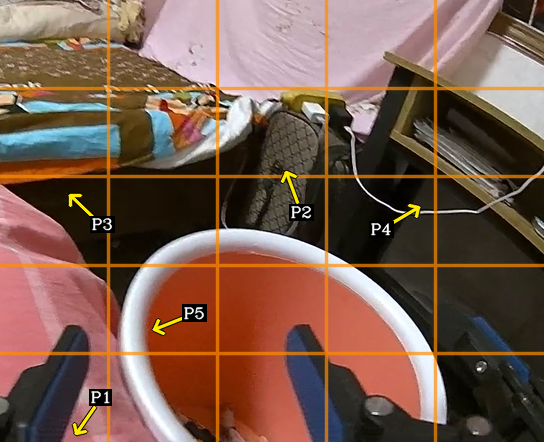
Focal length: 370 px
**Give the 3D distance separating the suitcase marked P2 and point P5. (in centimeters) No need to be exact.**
62

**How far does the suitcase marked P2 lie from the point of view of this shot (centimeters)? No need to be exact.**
84

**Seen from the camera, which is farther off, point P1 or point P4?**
point P4

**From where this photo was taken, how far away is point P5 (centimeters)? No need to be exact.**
27

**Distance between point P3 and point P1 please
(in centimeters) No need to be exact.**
56

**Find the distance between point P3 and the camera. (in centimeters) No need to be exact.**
58

